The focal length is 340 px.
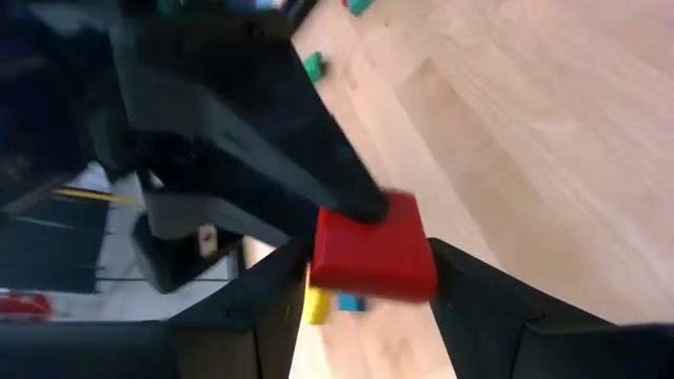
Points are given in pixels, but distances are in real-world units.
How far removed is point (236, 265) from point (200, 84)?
410mm

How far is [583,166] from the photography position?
215 millimetres

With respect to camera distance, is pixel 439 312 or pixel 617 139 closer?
pixel 439 312

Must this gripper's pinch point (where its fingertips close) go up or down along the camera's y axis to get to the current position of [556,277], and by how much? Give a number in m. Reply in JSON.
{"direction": "down", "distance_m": 0.033}

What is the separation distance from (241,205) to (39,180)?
0.220ft

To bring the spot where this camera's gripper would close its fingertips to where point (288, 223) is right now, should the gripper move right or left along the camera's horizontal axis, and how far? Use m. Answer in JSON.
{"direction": "left", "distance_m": 0.028}

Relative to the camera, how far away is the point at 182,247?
0.164 meters

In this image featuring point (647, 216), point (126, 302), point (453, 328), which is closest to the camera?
point (453, 328)

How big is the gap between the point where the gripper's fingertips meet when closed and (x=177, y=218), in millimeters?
77

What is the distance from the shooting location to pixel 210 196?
0.416ft

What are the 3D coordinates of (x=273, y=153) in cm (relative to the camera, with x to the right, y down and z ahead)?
(-1.9, -1.1, 9.7)

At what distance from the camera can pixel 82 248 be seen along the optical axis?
3.964 m

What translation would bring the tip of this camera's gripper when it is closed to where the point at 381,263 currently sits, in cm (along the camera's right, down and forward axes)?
(0.0, -0.1, -2.4)

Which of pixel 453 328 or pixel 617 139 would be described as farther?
pixel 617 139

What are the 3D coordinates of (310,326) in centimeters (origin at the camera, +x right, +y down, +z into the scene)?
(-3.1, 14.0, 35.7)

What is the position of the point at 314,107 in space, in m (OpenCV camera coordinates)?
(-0.008, -0.028, 0.113)

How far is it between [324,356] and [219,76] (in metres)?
0.302

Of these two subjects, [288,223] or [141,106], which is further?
[288,223]

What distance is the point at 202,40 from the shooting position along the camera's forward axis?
96 mm

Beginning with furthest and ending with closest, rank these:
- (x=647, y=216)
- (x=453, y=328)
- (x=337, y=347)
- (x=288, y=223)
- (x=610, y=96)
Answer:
(x=337, y=347) > (x=610, y=96) > (x=647, y=216) > (x=288, y=223) > (x=453, y=328)

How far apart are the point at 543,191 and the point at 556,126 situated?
46mm

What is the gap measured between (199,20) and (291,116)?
1.42 inches

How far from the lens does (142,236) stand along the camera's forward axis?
155mm

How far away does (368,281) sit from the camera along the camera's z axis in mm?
83

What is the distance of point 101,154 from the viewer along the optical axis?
123 mm

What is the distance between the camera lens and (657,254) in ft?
0.590

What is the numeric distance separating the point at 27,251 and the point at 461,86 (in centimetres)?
492.3
